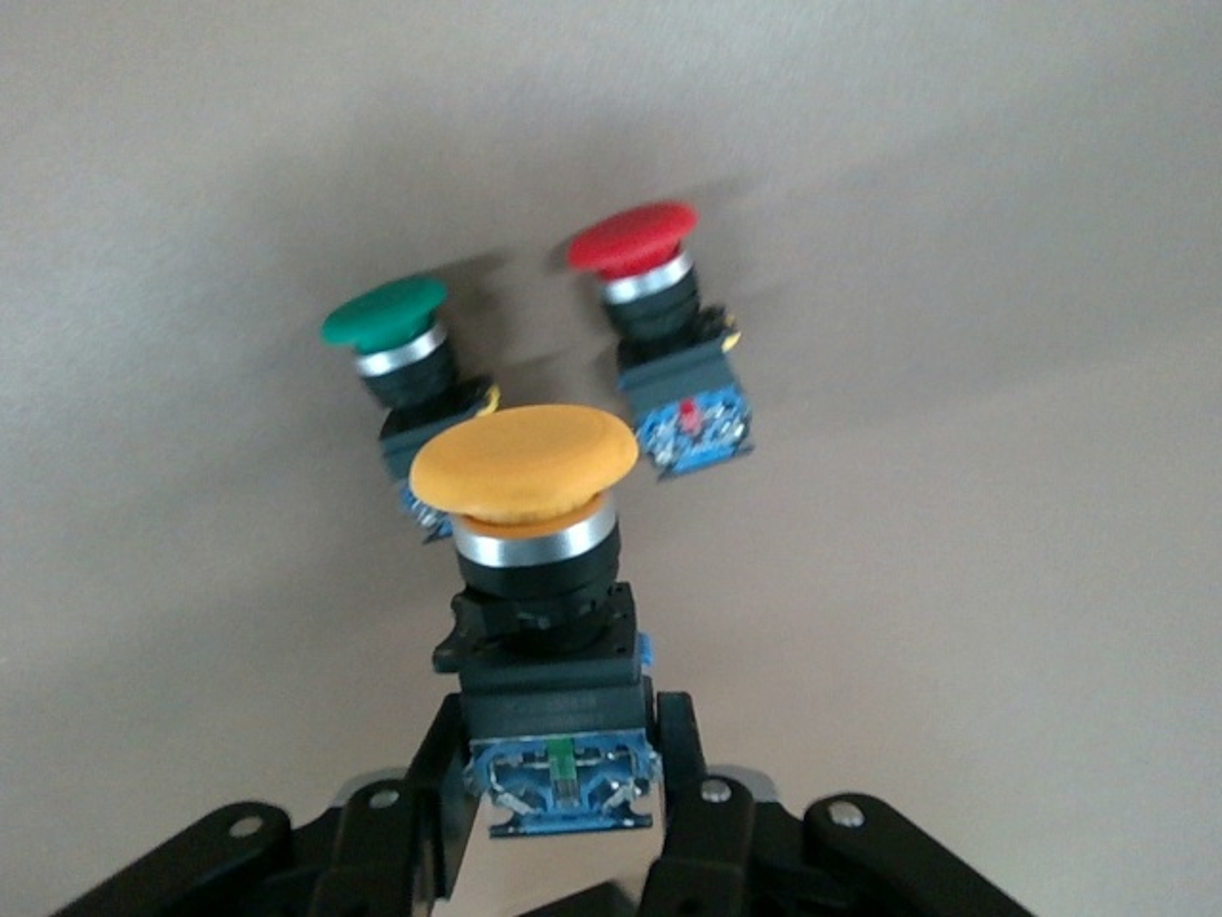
1. Which would a tape measure from the camera show a smaller reading for, the red button near x=631, y=239 or the yellow button near x=529, y=470?
A: the yellow button
B: the red button
A
2. Suppose a radar at the camera lens pinged once. Would the echo off the red button near x=631, y=239 arrive before the echo off the yellow button near x=529, y=470?
A: no
B: yes
A
